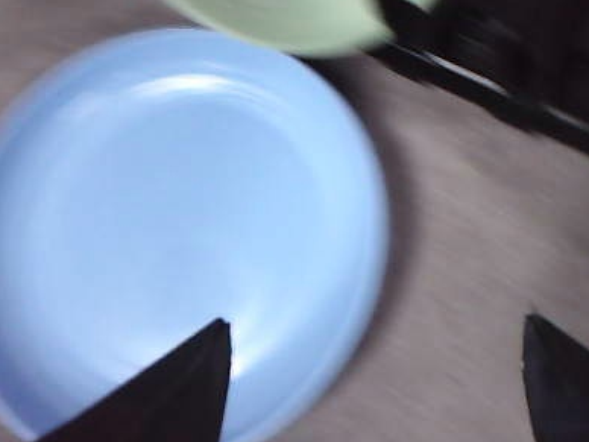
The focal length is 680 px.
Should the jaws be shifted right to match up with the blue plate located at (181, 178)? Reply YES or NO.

NO

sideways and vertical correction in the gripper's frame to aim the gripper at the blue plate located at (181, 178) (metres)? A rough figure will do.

left by 0.09 metres and down by 0.05 metres

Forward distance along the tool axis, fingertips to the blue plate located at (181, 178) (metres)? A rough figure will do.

approximately 0.20 metres

